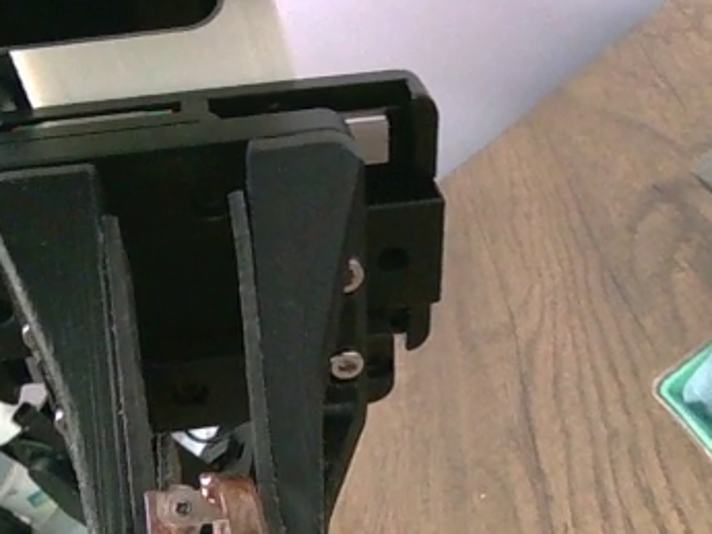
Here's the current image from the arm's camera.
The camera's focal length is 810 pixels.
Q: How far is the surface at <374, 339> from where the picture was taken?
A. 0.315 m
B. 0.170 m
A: B
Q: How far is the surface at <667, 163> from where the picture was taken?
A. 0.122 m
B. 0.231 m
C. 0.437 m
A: C
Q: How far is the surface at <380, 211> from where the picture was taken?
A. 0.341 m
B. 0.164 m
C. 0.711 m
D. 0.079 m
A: B
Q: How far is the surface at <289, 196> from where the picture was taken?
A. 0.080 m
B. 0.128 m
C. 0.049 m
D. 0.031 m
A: B
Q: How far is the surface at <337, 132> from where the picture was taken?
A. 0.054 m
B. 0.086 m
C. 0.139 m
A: C
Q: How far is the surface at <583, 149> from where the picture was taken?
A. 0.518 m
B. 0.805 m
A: A
